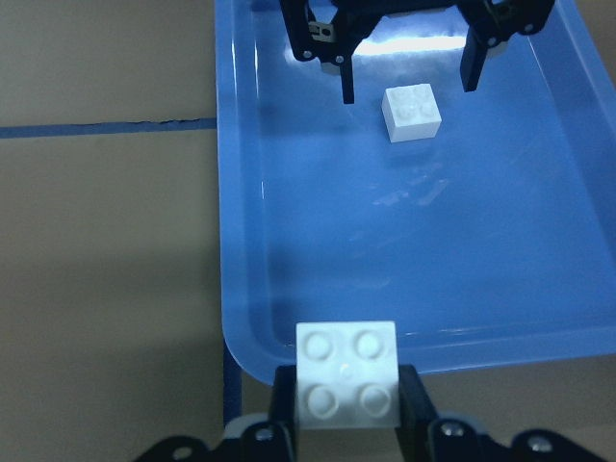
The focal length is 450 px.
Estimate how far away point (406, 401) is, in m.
0.133
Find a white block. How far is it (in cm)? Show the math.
Pixel: (347, 360)
Opposite edges: (346, 323), (348, 428)
Span in the image = sqrt((348 - 346)^2 + (428 - 323)^2) = 105 px
True span ≈ 3.0 cm
Distance = focal length * true span / span in the image = 450 * 3.0 / 105 = 12.9 cm
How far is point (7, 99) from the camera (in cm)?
32.7
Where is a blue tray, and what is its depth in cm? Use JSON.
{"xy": [472, 236], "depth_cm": 28.7}
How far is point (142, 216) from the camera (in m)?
0.292
